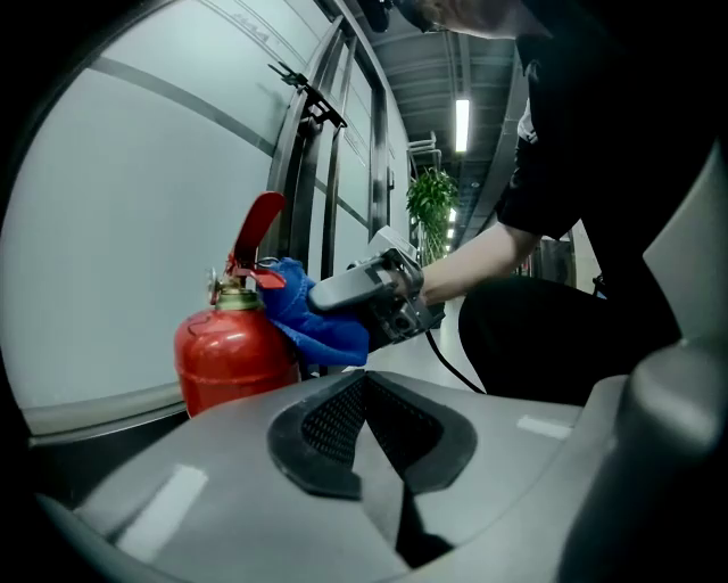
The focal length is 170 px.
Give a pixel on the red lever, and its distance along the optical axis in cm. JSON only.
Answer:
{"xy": [259, 222], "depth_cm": 12.2}

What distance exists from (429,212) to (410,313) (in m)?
1.819

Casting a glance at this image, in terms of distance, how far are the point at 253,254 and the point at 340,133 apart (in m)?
0.787

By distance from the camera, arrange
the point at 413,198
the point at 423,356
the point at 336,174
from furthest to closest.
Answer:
the point at 413,198 → the point at 423,356 → the point at 336,174

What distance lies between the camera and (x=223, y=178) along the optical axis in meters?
0.305

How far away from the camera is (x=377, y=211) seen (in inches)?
47.71

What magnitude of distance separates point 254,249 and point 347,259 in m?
0.777

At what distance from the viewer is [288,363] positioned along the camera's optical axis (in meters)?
0.136

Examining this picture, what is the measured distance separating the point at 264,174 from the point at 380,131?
1404 mm

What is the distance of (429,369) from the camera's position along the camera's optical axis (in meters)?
0.850

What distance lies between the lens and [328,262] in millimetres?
583

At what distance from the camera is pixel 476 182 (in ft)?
12.039

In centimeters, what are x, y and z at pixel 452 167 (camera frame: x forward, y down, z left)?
(337.7, -298.6, -214.9)

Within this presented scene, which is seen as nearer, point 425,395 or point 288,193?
point 425,395

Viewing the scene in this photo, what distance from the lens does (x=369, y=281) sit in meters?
0.174

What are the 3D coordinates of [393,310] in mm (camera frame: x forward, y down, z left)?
(208, 25, -36)

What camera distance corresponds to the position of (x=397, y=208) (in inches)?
65.60

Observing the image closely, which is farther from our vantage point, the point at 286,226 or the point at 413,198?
the point at 413,198
